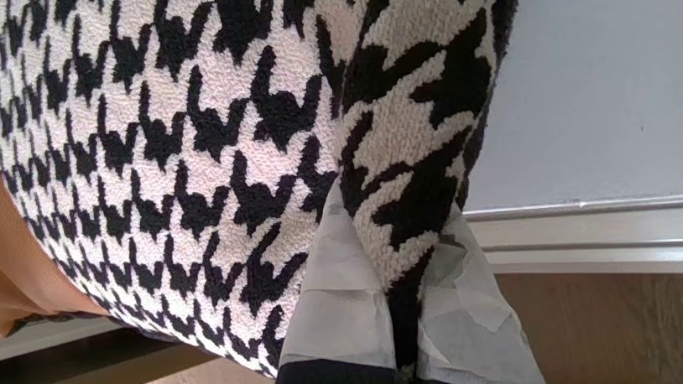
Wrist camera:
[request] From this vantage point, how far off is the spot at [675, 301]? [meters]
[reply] 0.582 meters
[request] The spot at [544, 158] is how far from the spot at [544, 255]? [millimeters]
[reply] 107 millimeters
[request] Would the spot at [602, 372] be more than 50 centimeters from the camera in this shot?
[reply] yes
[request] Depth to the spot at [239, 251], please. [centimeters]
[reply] 16.3 centimeters
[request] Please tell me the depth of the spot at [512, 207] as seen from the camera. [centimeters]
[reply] 62.0 centimeters
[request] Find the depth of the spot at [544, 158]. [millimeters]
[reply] 591 millimeters
